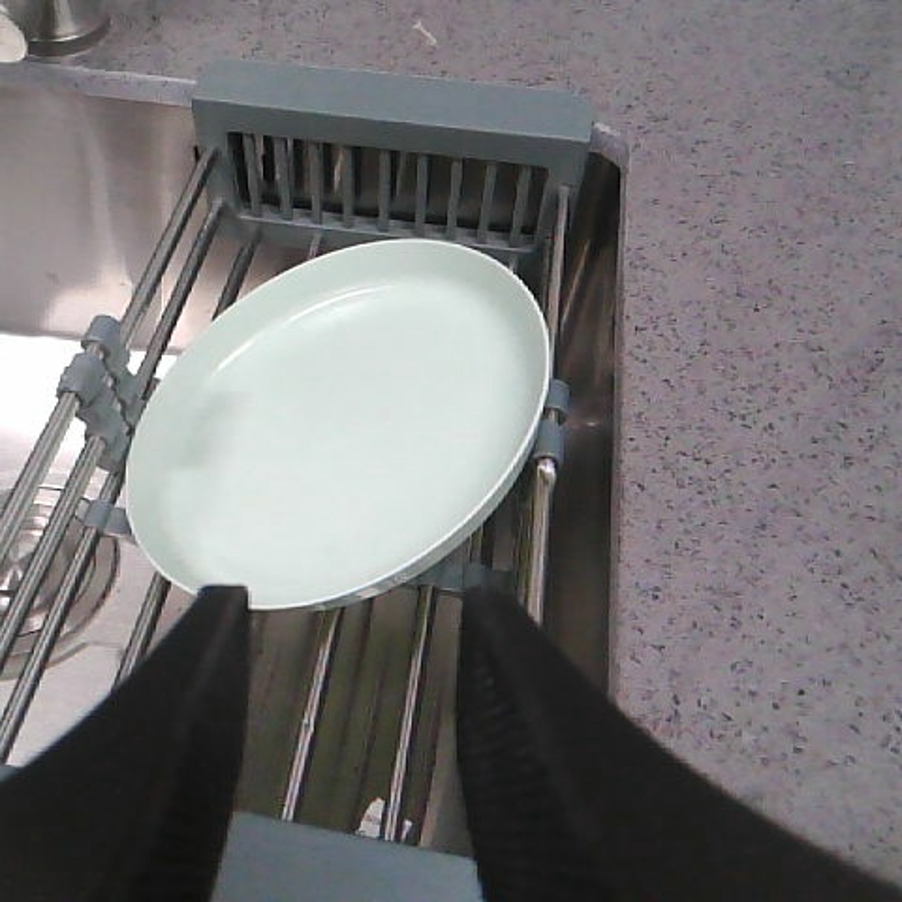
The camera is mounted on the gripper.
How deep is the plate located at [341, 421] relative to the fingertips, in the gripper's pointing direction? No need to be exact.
255mm
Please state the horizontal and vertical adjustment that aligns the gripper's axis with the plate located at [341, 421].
6mm to the left / 67mm down
